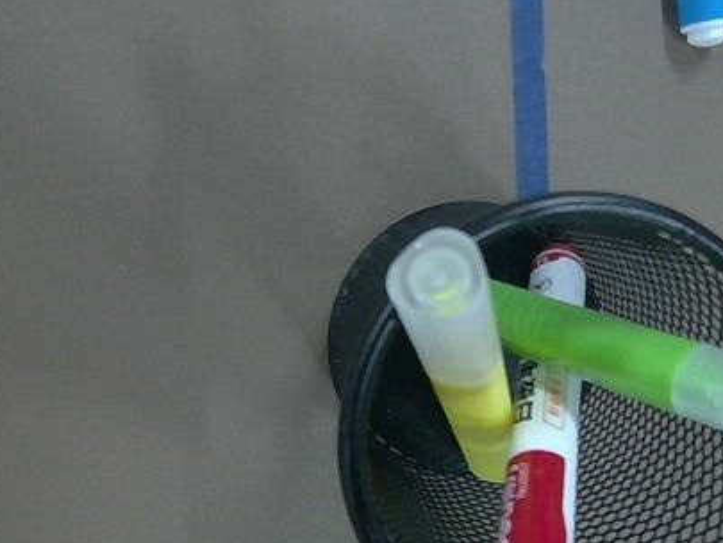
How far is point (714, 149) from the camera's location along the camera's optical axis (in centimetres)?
24.7

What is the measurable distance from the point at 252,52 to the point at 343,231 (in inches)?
2.16

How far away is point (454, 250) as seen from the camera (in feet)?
0.41

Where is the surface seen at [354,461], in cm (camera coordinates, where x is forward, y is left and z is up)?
(14.7, 0.1, -3.3)

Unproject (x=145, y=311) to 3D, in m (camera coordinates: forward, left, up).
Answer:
(0.235, 0.059, -0.011)

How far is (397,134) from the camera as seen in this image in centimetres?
23.7

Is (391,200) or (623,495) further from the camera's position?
(391,200)

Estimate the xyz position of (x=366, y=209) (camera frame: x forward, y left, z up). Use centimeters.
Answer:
(23.8, -0.2, 1.8)

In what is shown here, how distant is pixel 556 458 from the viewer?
14.9 cm

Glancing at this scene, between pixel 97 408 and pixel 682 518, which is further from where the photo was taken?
pixel 97 408

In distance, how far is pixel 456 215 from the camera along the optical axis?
234mm

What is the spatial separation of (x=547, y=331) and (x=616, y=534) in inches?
2.42

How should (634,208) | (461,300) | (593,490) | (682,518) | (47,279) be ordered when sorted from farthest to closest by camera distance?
1. (47,279)
2. (593,490)
3. (682,518)
4. (634,208)
5. (461,300)

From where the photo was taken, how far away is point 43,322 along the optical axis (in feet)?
0.76

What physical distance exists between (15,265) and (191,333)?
0.05 m

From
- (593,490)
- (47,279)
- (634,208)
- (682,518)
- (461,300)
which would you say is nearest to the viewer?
(461,300)

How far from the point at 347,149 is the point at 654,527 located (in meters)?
0.13

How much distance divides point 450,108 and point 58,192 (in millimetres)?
109

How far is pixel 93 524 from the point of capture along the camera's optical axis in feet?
0.79

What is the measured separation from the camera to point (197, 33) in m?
0.23

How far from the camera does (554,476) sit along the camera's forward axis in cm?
14.7

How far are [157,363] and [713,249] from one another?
152 millimetres

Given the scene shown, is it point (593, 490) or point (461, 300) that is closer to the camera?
point (461, 300)
